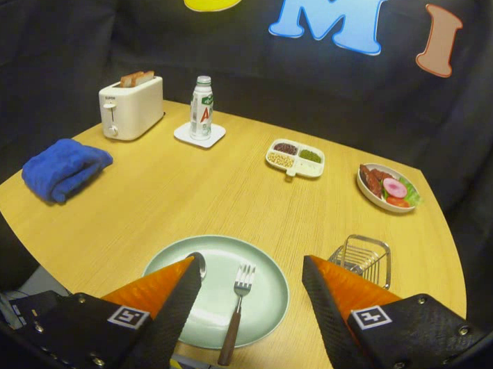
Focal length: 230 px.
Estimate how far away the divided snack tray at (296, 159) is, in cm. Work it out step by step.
Physical size ≈ 16.0 cm
Opposite edges: (267, 152), (323, 168)
Size in pixels = √((323 − 267)² + (168 − 152)²) = 58 px
Distance from the camera = focal length × physical size ÷ size in pixels = 230 × 16.0 ÷ 58 = 63.4 cm
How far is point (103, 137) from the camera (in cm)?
61.2
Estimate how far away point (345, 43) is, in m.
0.52
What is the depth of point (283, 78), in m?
0.66
